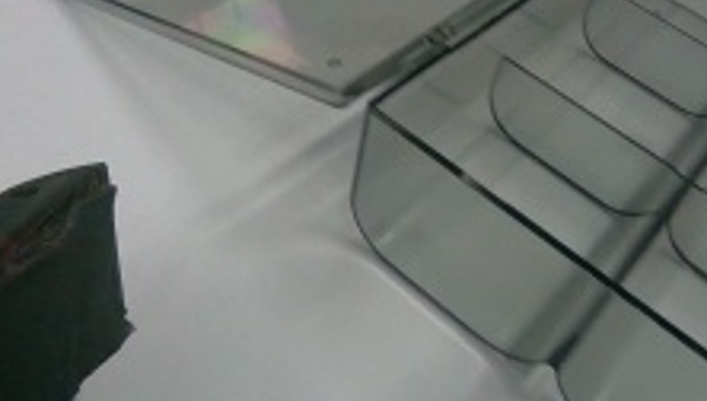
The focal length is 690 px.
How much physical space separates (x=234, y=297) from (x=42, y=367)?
0.086 metres

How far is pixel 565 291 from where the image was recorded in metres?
0.131

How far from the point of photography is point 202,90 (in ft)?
0.650

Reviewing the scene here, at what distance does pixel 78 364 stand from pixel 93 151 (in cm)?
11.0

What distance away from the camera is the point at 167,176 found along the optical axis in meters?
0.178

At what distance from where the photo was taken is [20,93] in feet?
0.617

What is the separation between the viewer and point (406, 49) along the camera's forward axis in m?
0.155

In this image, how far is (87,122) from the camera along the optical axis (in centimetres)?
18.5

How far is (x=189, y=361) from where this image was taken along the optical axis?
0.492ft

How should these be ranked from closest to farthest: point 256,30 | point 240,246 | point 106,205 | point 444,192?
point 106,205
point 444,192
point 240,246
point 256,30

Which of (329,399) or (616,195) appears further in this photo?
(616,195)

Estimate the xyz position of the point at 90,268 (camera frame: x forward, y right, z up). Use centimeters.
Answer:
(8.2, -3.1, -0.8)

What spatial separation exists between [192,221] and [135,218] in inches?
0.53

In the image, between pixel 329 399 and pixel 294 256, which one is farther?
pixel 294 256

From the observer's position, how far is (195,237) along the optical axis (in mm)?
169

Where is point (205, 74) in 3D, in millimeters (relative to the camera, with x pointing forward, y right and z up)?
(202, -43, 37)

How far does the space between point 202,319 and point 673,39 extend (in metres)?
0.193

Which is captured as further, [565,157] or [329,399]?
[565,157]

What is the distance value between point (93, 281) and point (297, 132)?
11.5cm

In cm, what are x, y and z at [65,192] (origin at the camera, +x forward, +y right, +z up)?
(8.1, -3.3, 0.1)

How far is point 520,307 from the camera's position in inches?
5.76

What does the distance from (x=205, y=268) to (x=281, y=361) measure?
1.15 inches

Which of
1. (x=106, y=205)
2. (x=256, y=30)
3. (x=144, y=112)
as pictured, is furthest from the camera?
(x=256, y=30)
